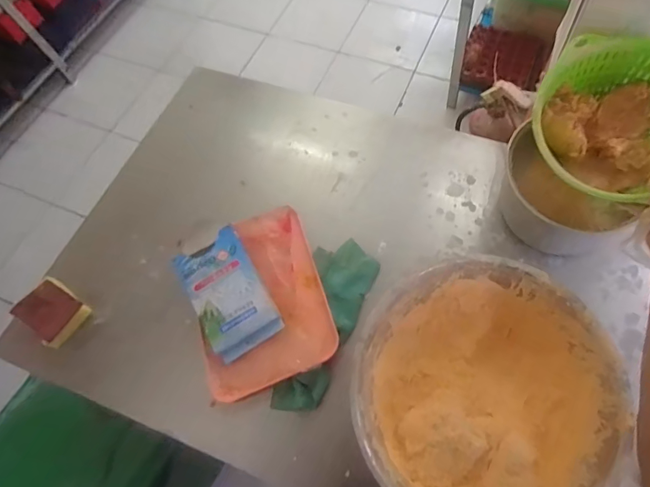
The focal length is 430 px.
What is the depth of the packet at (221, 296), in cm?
71.6
